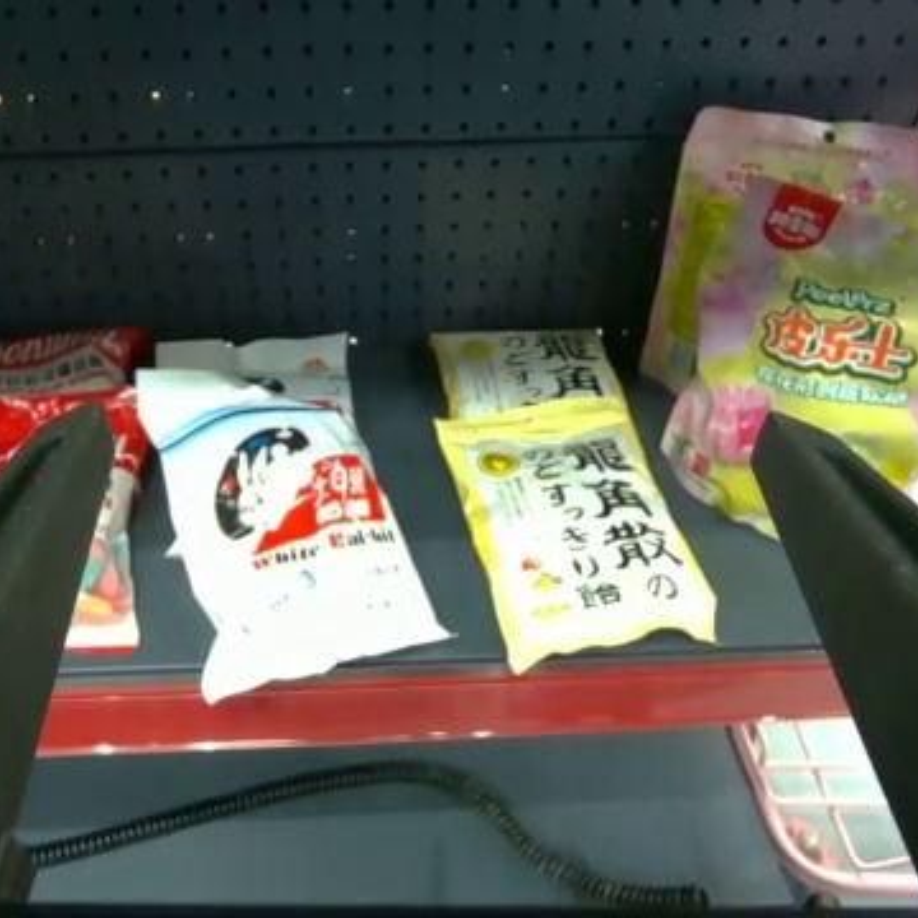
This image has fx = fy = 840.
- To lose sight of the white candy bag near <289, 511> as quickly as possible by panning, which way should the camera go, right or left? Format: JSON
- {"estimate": "right"}
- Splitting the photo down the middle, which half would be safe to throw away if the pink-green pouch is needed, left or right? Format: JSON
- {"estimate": "left"}
